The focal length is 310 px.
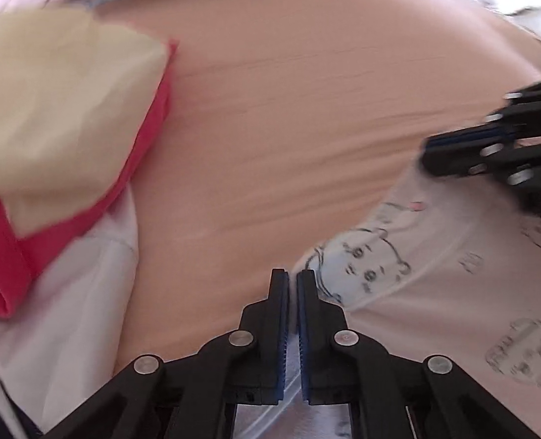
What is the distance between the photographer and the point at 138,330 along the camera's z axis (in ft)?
0.469

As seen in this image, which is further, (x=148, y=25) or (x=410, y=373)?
(x=148, y=25)

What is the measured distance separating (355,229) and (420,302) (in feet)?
0.175

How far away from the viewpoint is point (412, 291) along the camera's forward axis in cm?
13.9

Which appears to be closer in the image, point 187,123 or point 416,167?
point 416,167

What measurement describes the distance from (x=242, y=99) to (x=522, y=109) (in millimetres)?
220

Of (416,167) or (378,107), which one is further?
(378,107)

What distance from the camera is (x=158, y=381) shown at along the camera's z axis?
0.066m

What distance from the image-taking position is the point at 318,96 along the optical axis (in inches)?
9.47

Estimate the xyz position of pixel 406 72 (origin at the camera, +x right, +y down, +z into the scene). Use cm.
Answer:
(13.9, -15.0, 26.5)

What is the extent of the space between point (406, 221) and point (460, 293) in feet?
0.171

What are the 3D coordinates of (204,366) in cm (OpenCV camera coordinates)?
(-1.7, 3.8, 7.1)

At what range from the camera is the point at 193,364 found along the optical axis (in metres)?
0.077

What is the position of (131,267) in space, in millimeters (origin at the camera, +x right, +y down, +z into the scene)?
(-76, 27, 154)

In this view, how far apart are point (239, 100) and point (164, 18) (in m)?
0.266

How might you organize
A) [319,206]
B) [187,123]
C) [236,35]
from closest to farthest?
[319,206]
[187,123]
[236,35]

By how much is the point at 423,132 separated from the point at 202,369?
0.229 m

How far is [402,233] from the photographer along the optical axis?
0.157 metres

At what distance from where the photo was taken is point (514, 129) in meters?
0.152

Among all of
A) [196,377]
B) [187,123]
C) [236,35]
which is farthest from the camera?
[236,35]

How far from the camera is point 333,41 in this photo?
298 millimetres

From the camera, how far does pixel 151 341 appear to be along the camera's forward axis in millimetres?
140

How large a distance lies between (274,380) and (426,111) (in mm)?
248
